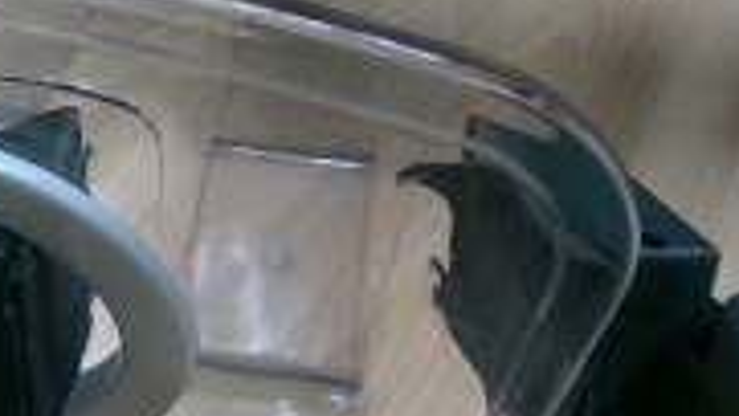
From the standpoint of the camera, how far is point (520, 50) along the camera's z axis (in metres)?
0.328

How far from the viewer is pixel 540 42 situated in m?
0.335

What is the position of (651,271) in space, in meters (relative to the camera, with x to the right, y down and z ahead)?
(0.024, 0.005, 0.082)

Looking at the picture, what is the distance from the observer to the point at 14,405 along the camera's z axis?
77 mm

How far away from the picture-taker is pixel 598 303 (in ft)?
0.269

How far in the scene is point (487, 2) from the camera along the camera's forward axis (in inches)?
13.76

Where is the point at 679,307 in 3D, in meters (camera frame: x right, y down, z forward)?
(0.027, 0.009, 0.084)

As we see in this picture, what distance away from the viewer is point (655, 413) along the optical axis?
0.087 meters

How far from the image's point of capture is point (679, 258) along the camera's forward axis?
82mm

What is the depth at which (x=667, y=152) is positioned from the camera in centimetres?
29.8
